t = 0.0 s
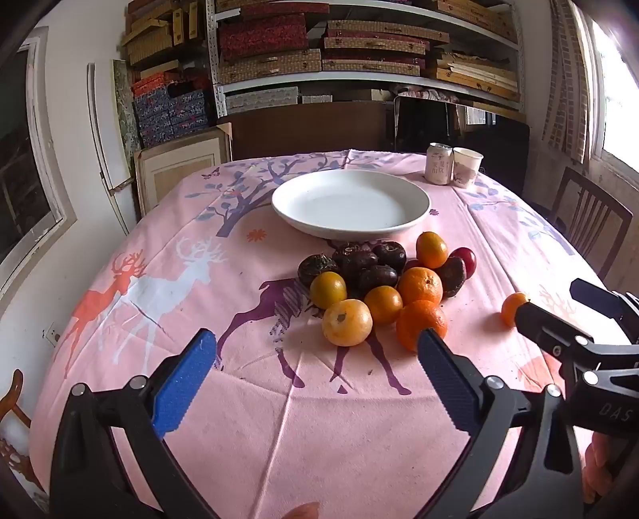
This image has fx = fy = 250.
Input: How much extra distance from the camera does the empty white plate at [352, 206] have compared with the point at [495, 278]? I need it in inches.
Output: approximately 5.9 inches
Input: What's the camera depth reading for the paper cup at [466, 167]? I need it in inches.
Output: approximately 17.4 inches
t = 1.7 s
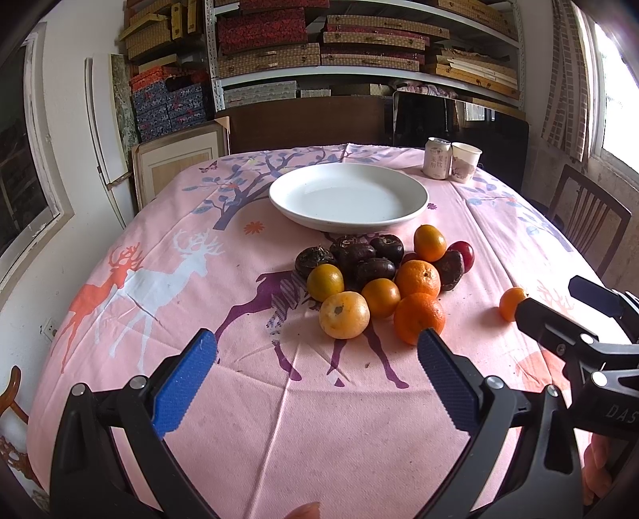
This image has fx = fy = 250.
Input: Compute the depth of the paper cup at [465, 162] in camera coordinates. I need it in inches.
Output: approximately 17.3 inches
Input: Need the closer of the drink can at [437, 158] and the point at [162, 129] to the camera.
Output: the drink can at [437, 158]
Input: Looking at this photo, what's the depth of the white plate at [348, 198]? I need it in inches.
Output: approximately 16.0 inches
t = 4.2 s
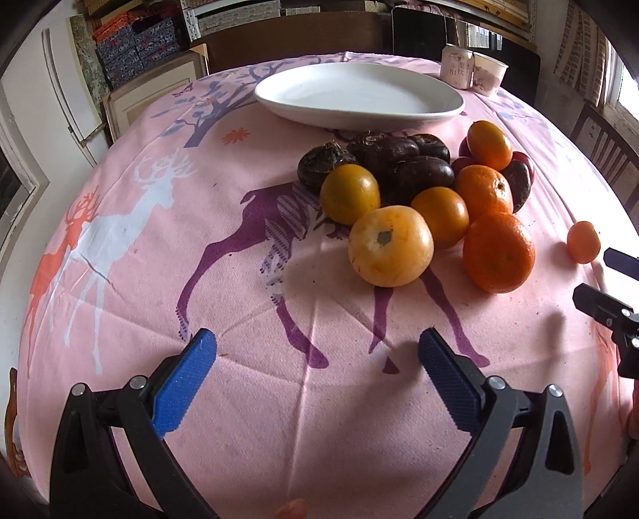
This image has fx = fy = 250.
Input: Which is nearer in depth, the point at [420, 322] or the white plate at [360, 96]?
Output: the point at [420, 322]
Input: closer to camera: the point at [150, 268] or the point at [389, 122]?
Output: the point at [150, 268]
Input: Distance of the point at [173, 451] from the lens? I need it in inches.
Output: approximately 3.3 inches
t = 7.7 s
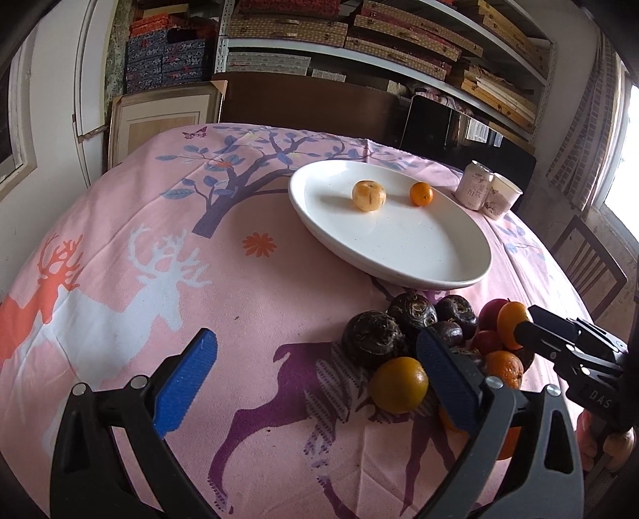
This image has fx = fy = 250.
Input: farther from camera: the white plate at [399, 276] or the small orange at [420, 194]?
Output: the small orange
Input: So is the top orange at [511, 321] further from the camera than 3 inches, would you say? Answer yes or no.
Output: yes
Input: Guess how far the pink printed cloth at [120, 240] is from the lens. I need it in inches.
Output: approximately 7.3 inches
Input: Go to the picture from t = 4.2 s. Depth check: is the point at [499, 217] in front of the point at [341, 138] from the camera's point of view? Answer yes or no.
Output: yes
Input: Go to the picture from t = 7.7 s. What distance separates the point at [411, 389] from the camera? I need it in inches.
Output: approximately 4.7 inches
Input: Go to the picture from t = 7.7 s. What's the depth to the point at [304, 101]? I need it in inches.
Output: approximately 37.5 inches
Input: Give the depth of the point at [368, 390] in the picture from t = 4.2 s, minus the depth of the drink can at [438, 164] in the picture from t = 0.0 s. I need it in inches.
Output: -14.4 inches
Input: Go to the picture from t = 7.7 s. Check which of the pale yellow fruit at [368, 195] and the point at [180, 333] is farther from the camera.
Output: the pale yellow fruit at [368, 195]
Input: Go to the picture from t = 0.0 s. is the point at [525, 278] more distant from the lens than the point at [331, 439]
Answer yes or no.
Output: yes
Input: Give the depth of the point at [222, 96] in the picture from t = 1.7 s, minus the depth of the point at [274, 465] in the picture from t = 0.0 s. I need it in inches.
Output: 35.9 inches
